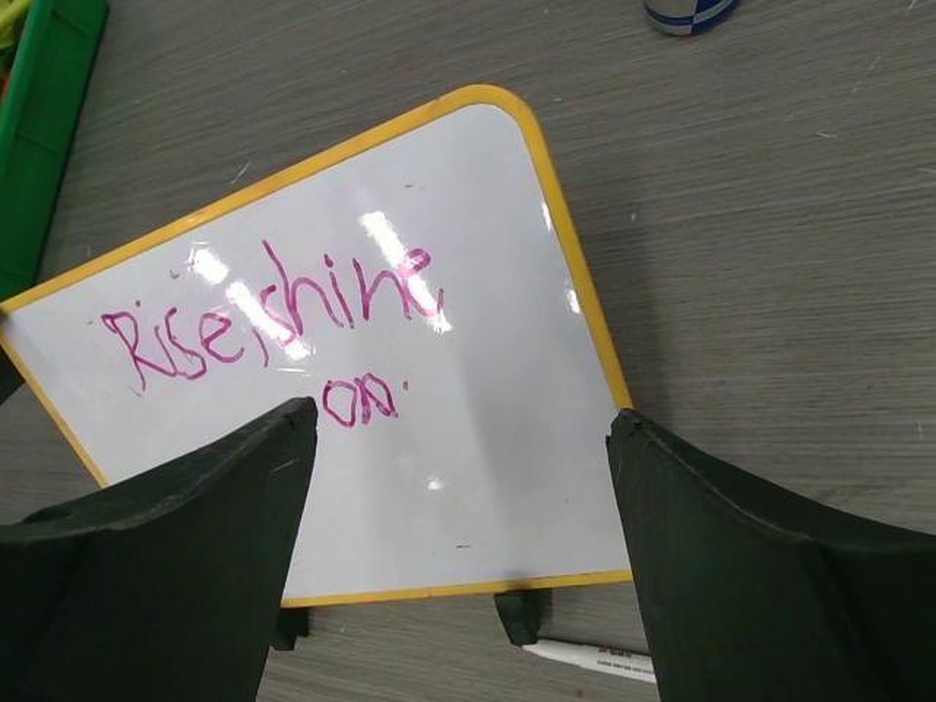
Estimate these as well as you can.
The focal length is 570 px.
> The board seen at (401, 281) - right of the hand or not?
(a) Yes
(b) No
b
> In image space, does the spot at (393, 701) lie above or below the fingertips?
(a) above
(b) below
b
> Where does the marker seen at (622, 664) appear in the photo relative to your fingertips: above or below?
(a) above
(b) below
b
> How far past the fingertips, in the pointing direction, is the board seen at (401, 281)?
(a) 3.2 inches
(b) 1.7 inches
a
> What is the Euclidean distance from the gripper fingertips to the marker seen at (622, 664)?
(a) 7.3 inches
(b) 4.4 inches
a
